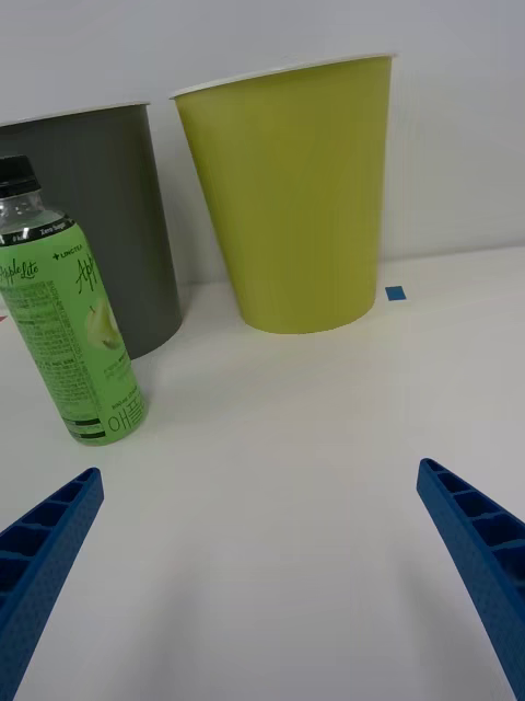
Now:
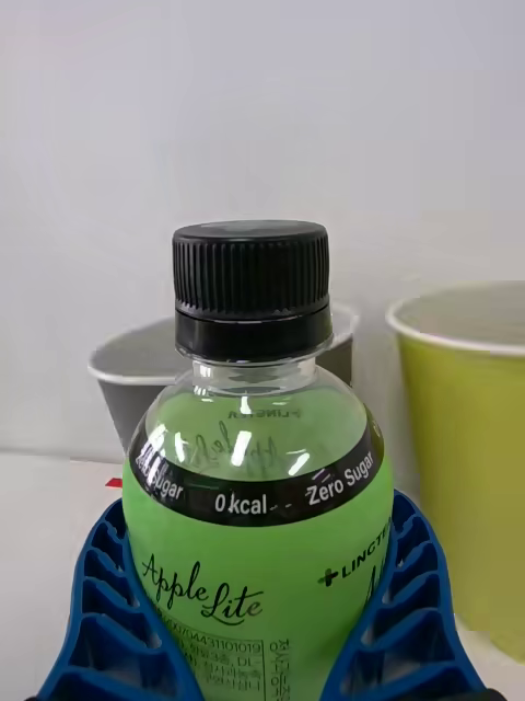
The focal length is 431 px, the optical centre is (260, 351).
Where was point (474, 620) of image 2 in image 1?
[259, 326]
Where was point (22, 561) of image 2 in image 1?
out of view
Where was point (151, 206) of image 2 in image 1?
out of view
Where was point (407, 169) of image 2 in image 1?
out of view
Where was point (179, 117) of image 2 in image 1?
out of view
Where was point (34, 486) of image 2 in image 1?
out of view
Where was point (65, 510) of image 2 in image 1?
out of view
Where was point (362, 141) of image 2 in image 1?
out of view
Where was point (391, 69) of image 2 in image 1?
out of view
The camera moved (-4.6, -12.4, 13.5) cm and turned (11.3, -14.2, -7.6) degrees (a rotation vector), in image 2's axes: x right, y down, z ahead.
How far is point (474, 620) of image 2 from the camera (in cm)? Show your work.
Same point in image 1: (259, 326)
Lens distortion: small
Without the rotation = (259, 326) rotated by (-11.3, 14.2, 7.6) degrees = (366, 420)
Shift in y = 420 - 620 = -200 px
Pixels from centre = 420 - 351 = 69 px
Depth = (focal length * move down - pixels from centre * move ahead) / shift = (431 * (-12.4) - 69 * 13.5) / (-200) = (-5344.4 - 931.5) / (-200) = -6275.9 / (-200) = 31.4 cm
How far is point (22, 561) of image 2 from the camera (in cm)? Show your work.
Same point in image 1: out of view, so can't triangulate
Estimated depth: about 43.4 cm
